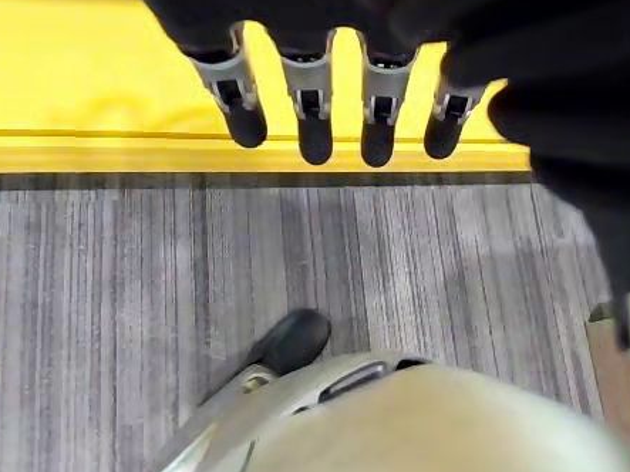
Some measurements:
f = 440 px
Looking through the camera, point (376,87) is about 0.145 m away.
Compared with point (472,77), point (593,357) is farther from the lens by 0.522 m.
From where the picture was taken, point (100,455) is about 0.504 m away.
